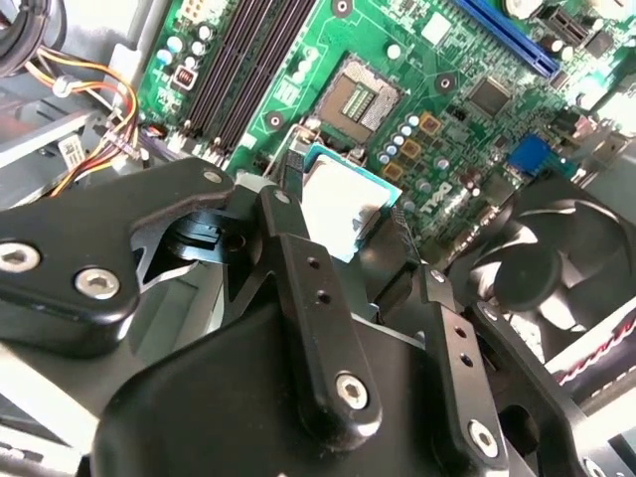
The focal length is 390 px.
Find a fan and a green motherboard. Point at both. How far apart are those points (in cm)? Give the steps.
Fan: pixel (555, 265), depth: about 17.6 cm
Green motherboard: pixel (407, 83), depth: about 23.5 cm
Gap in the image plane: about 11.7 cm
Depth gap = 23.5 - 17.6 = 5.9 cm
Total distance = sqrt(gap in the image plane^2 + depth gap^2) = sqrt(11.7^2 + 5.9^2) = 13.1 cm
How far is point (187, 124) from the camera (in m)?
0.243
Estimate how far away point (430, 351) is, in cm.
9.1
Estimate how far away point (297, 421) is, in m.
0.063
